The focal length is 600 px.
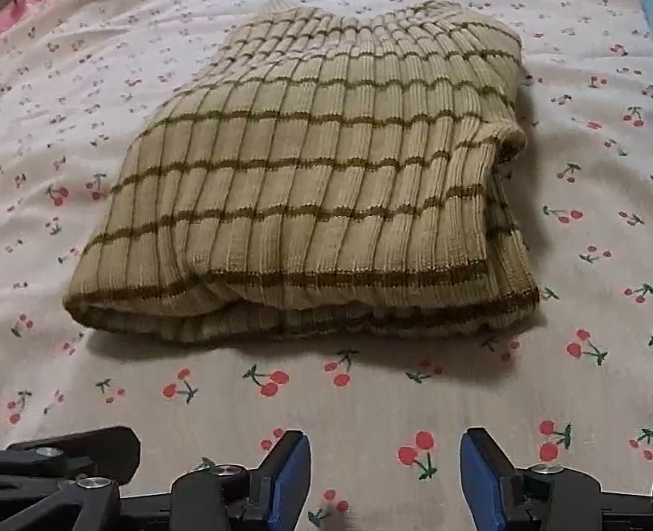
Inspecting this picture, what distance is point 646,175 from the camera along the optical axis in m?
0.255

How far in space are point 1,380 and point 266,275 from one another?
15.1cm

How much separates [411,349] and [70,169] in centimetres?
25.3

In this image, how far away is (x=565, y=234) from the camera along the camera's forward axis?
24.9cm

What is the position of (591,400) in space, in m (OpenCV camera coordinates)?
(0.089, 0.045, 0.185)

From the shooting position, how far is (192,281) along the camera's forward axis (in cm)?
22.4

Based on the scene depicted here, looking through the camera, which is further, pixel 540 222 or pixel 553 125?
pixel 553 125

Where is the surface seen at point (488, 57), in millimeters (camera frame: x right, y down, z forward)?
(73, -98, 261)

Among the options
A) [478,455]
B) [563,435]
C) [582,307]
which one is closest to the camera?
[478,455]

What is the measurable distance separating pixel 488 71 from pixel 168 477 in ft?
0.697

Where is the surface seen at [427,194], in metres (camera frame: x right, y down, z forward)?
(0.034, -0.025, 0.202)

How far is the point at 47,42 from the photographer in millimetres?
588

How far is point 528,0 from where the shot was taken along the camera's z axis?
1.546ft

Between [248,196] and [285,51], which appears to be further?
[285,51]

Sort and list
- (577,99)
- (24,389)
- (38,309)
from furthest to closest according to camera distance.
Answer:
(577,99) > (38,309) > (24,389)

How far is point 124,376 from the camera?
23.9 centimetres

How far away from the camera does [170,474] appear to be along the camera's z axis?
0.200 m

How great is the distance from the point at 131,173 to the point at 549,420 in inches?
7.69

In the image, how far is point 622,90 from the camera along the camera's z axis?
315 millimetres

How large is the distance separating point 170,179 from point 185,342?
0.067 meters

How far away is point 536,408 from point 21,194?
1.131 ft

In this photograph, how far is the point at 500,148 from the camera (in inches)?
8.14

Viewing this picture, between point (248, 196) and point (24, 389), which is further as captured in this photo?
point (24, 389)
